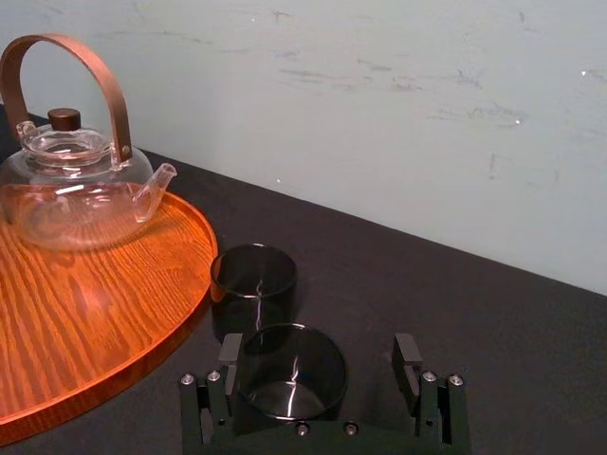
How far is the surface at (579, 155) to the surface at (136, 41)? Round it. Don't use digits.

Twenty-three inches.

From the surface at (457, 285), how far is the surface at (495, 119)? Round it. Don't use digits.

Seven inches.

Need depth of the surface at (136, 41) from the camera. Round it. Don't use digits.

Twenty-one inches.

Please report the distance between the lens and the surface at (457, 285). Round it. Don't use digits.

Fifteen inches.

